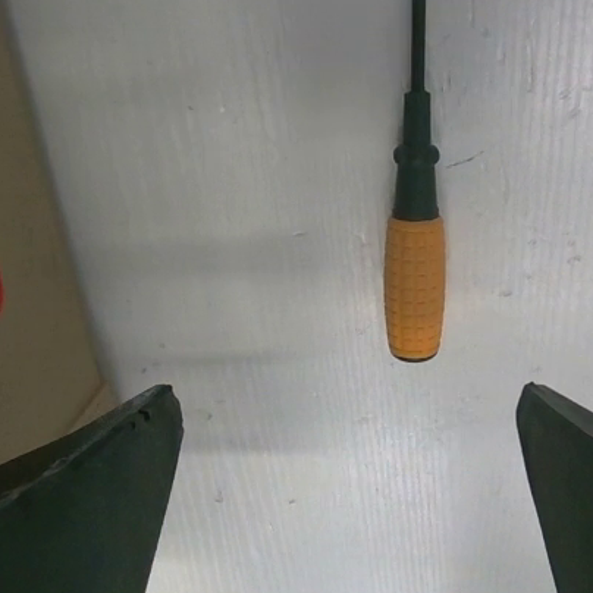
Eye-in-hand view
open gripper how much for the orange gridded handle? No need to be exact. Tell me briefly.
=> Best guess: 0.02 m.
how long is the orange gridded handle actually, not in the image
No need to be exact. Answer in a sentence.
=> My estimate is 0.05 m.
